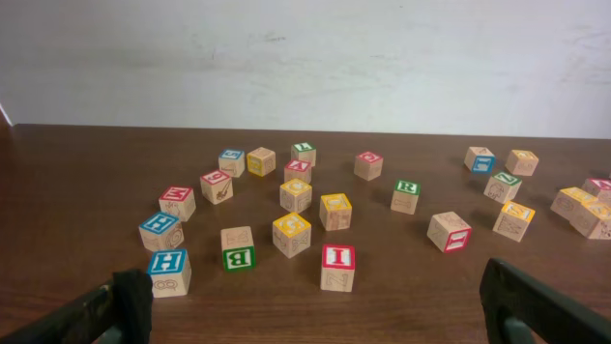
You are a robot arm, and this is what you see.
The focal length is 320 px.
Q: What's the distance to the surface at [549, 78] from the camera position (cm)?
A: Roughly 57.9 centimetres.
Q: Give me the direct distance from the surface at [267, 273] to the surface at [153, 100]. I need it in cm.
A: They're about 44.9 centimetres apart.
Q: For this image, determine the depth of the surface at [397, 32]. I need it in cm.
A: The depth is 53.9 centimetres.
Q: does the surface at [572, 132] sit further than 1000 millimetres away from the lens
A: No.
